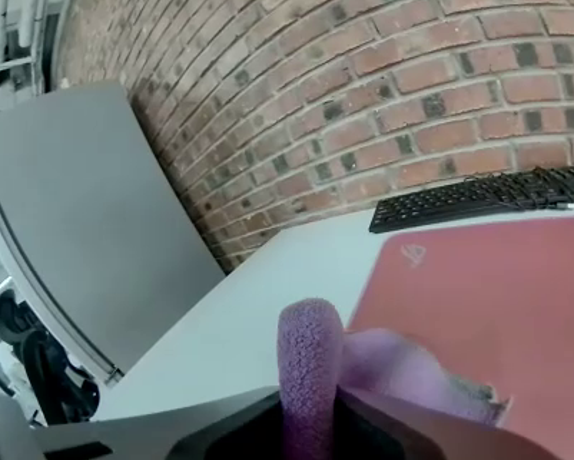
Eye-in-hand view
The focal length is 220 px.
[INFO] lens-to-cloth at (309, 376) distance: 3.0 inches
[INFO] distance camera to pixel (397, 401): 2.6 inches
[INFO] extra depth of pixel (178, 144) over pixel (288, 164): 6.9 inches
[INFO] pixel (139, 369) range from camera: 11.5 inches
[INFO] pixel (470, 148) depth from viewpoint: 12.6 inches
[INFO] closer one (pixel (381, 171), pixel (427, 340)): pixel (427, 340)
